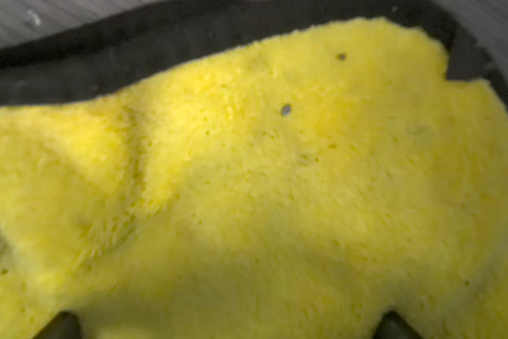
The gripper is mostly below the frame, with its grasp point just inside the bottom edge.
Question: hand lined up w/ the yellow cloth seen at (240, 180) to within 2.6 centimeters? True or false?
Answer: false

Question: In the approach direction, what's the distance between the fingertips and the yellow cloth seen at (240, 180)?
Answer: 0.4 inches

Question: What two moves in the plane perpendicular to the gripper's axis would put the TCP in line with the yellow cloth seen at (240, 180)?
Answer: left 0.1 inches / up 1.5 inches

